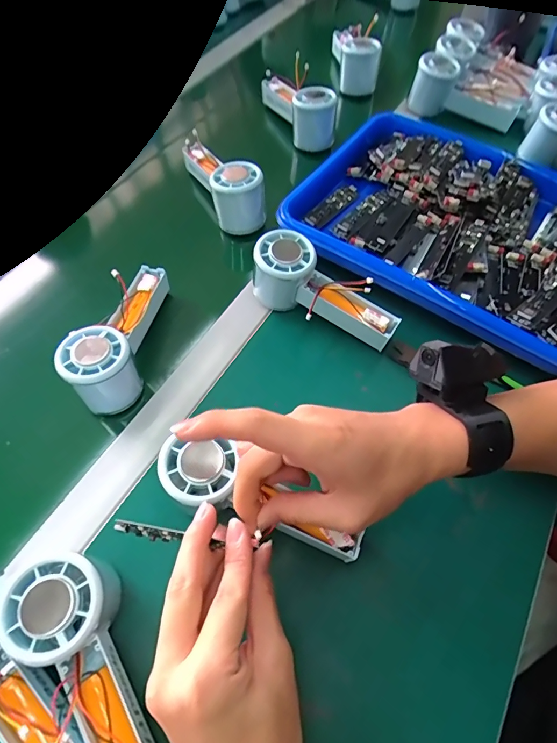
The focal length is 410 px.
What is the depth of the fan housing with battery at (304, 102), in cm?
56.1
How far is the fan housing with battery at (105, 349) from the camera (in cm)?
38.0
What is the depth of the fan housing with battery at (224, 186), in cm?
48.5
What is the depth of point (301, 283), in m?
0.363
